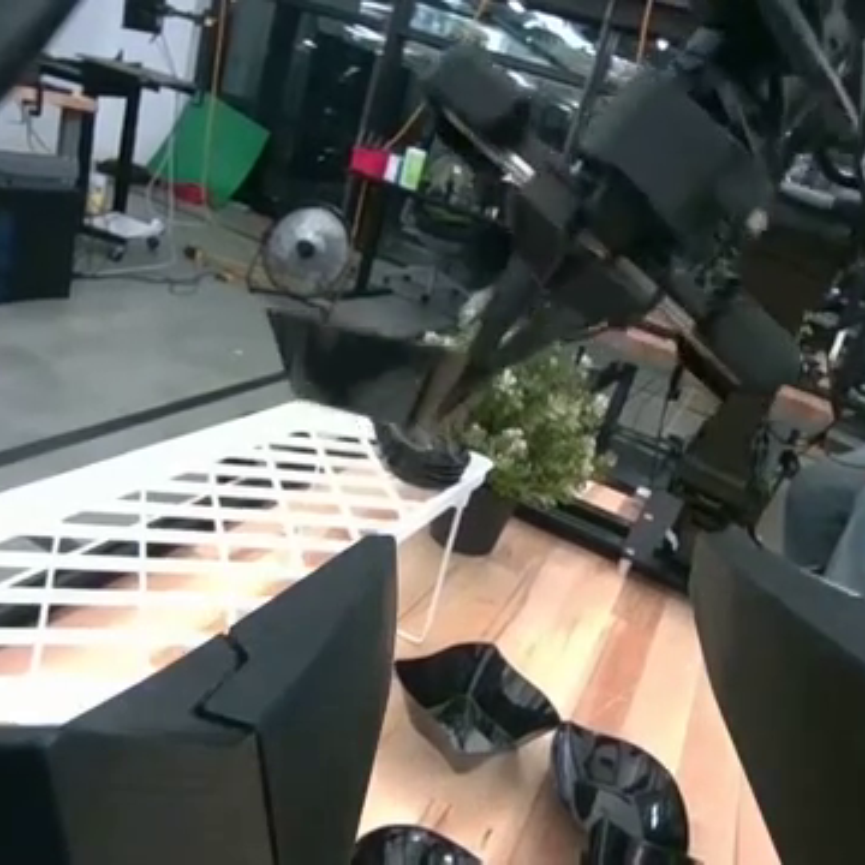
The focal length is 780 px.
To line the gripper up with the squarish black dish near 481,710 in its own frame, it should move 1.0 cm left and 27.5 cm down.
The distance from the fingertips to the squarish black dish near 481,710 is 41.5 cm.
